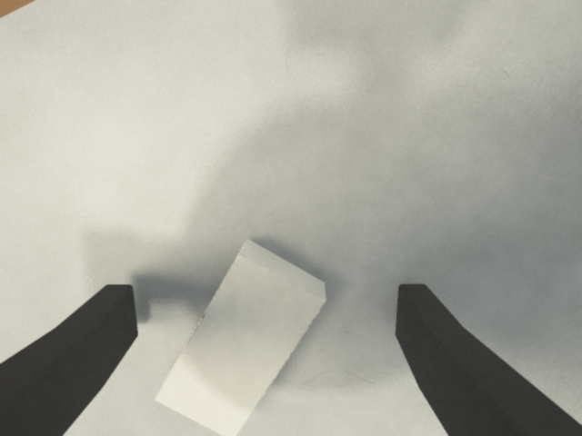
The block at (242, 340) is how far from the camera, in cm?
about 13.9 cm
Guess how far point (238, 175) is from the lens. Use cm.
about 14.3 cm
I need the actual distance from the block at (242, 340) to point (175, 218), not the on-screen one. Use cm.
about 4.9 cm
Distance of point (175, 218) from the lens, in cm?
about 14.8 cm
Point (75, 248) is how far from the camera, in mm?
about 152 mm
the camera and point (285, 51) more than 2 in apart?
yes
